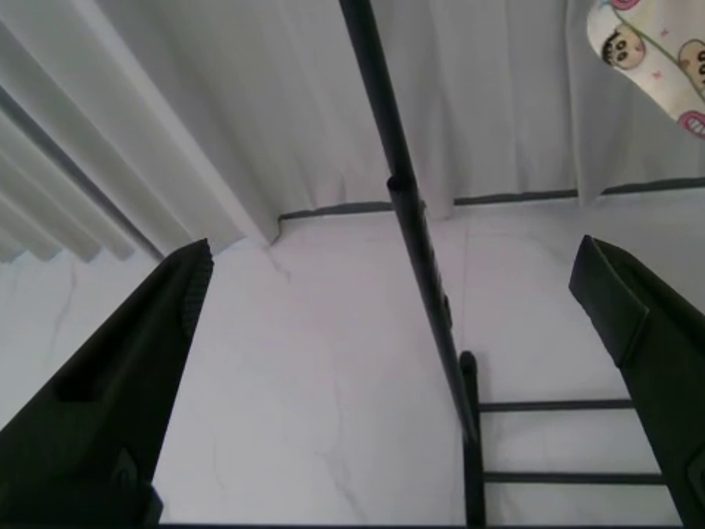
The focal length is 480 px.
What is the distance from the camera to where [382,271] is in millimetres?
1338

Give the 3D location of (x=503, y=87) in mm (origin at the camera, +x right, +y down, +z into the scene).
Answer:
(353, -415, 1114)

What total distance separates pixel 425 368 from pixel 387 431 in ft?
0.565

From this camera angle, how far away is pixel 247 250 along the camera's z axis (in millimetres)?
1538

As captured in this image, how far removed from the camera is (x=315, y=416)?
1.124 meters

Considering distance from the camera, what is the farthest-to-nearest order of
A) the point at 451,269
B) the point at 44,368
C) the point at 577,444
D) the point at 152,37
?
the point at 44,368, the point at 451,269, the point at 152,37, the point at 577,444

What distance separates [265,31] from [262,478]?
102.0cm

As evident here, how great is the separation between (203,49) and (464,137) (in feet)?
2.236

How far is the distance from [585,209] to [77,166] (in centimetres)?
140.0

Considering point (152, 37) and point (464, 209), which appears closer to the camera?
point (152, 37)

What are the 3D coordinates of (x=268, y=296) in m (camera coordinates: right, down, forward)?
(-0.246, 0.094, 1.397)

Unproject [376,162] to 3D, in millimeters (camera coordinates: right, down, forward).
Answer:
(68, -283, 1332)

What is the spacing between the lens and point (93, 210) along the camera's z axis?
1.438m

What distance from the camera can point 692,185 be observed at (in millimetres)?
1195

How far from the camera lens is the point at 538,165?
1.268 m

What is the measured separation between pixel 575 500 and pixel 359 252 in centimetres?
81.4

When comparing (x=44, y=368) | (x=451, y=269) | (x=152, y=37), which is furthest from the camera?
(x=44, y=368)

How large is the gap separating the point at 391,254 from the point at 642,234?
0.639 meters

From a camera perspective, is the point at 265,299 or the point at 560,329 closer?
the point at 560,329

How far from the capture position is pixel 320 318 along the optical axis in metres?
1.297

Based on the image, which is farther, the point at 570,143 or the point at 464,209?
the point at 464,209

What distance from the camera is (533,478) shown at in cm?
90.9

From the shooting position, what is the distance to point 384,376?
1140 mm
